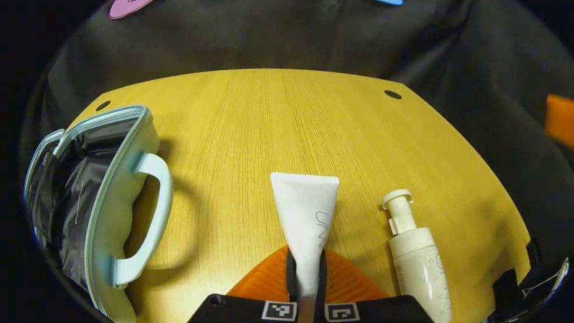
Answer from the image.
what depth is the white pump bottle at pixel (417, 258) at
Use inches.
4.7 inches.

Okay, the white skin care tube at pixel (306, 210) versus the wooden table at pixel (300, 122): which one's closer to the camera?
The white skin care tube.

What is the depth value of pixel (161, 264)? Use inches.
5.5 inches.

What's the depth of pixel (194, 224) in this frame? Use inches.
7.0 inches.

How far into the scene is pixel (418, 164), counting from the camera? Use inches.
10.4 inches.

Find the distance between the wooden table at pixel (300, 122) and the white skin care tube at pixel (306, 210). Use inches.
8.8 inches.

From the viewpoint of this shot, is pixel (316, 280) under 3 inches away?
Nope.

